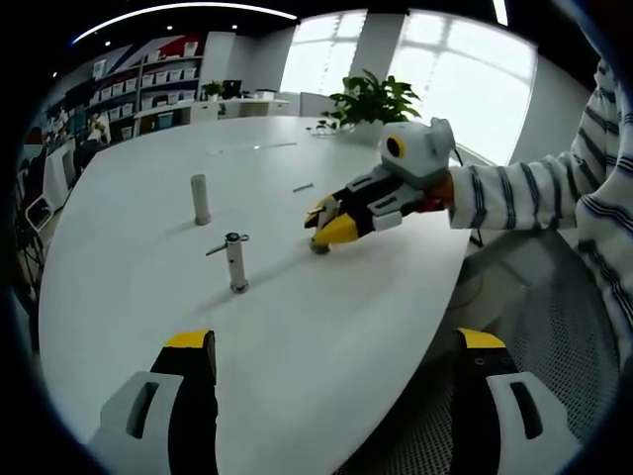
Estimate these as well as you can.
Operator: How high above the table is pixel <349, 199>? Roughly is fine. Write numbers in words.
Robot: Six centimetres.
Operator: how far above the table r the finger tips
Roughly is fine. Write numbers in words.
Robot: Six centimetres.
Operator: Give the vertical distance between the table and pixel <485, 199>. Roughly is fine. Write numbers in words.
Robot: Twelve centimetres.
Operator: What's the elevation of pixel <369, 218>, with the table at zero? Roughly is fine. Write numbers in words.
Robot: Six centimetres.
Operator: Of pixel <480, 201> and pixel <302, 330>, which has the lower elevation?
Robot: Pixel <302, 330>.
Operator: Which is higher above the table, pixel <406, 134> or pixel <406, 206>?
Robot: Pixel <406, 134>.
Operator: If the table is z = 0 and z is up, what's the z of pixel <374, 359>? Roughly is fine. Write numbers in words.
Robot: Zero centimetres.
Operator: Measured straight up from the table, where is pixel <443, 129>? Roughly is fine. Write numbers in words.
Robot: Eighteen centimetres.
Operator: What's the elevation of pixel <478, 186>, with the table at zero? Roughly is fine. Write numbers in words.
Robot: Thirteen centimetres.
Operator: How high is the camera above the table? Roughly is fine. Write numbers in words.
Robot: Seventeen centimetres.
